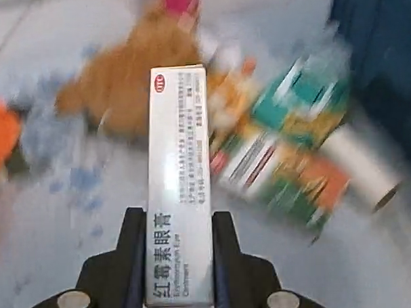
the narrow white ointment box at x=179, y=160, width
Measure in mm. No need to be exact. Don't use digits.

eighteen millimetres

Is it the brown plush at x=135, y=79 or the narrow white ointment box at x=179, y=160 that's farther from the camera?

the brown plush

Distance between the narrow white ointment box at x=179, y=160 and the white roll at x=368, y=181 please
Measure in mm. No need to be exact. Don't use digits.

three hundred forty-six millimetres

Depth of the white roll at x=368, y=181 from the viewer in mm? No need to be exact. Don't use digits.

three hundred ninety-nine millimetres

